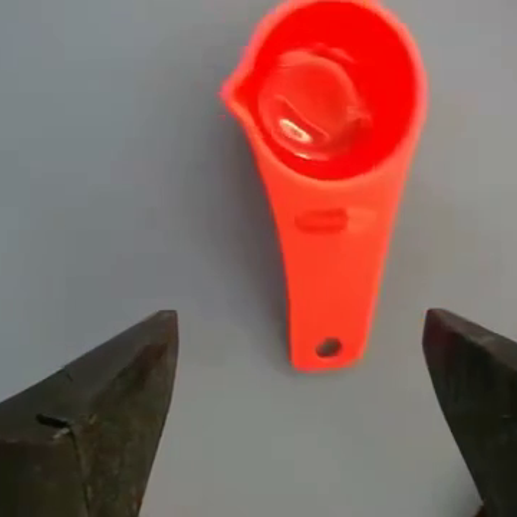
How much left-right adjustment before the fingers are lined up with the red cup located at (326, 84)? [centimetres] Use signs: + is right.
1.1
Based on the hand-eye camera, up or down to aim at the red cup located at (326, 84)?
up
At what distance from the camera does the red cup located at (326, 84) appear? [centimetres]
17.9
